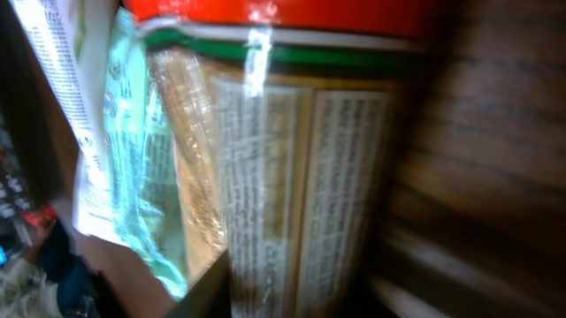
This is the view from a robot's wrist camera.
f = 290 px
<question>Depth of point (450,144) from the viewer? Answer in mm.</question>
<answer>Roughly 68 mm.</answer>
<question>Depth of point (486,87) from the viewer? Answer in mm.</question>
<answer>Roughly 60 mm.</answer>
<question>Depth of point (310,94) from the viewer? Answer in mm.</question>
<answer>Roughly 52 mm.</answer>
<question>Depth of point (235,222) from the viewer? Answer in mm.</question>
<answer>Roughly 65 mm.</answer>
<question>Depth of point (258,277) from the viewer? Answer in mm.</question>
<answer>Roughly 67 mm.</answer>
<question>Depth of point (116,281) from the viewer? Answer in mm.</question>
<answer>Roughly 374 mm.</answer>
